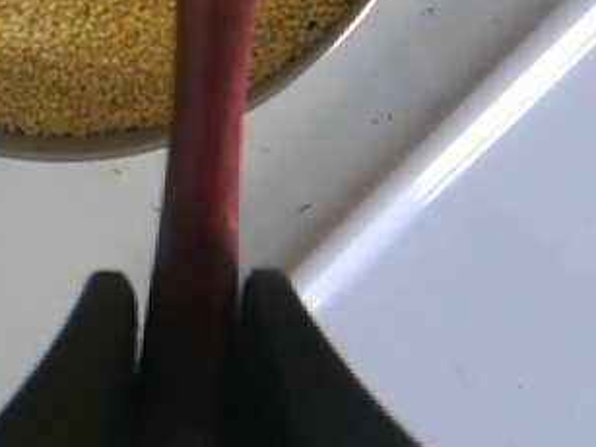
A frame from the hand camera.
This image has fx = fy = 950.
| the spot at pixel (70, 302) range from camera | 28.5 cm |
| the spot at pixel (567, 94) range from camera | 27.8 cm |
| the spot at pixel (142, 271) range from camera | 28.4 cm |
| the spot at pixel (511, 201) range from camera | 28.8 cm |
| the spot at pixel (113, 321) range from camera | 10.4 cm |
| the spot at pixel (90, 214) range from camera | 27.5 cm |
